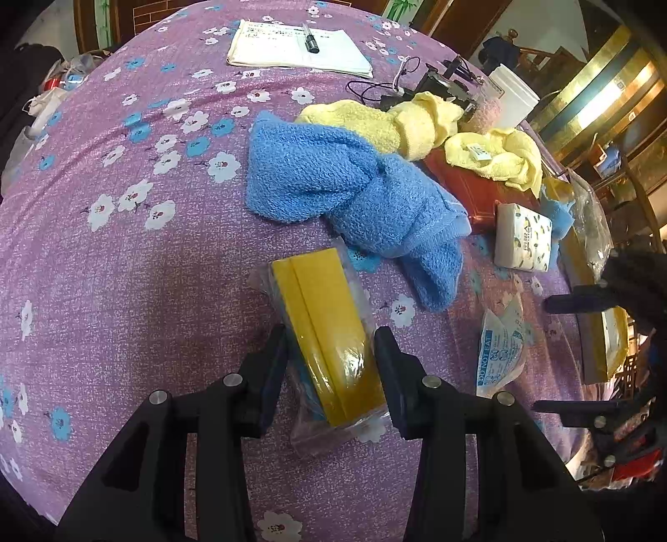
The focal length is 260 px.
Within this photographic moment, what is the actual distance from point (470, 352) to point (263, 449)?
0.142m

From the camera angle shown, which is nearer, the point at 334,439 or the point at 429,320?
the point at 334,439

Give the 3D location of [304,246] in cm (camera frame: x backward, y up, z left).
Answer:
(-14.7, 1.6, 1.5)

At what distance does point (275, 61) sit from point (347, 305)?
272 millimetres

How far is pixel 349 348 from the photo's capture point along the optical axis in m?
0.106

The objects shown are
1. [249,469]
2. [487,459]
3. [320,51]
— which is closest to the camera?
[487,459]

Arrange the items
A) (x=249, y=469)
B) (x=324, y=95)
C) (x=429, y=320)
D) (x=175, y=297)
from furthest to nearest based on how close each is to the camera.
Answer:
(x=324, y=95) > (x=429, y=320) > (x=175, y=297) > (x=249, y=469)

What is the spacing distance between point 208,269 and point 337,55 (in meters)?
0.315

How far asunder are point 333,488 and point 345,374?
2.85 inches

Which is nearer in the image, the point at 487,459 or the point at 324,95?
the point at 487,459

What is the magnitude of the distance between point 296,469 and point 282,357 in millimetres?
67

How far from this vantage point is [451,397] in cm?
6.6

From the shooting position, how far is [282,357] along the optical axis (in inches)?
3.80

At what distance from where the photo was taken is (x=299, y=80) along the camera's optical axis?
0.648 feet

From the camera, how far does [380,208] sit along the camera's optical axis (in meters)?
0.119

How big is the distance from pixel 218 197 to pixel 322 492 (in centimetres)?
18.0

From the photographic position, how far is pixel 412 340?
0.144 meters

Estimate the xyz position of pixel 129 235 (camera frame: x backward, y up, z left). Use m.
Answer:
(-0.119, 0.023, 0.120)

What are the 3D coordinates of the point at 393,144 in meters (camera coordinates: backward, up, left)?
(-0.165, 0.093, -0.045)

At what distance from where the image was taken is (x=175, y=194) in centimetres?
13.6

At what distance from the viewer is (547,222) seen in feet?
0.589

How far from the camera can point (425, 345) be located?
145 millimetres
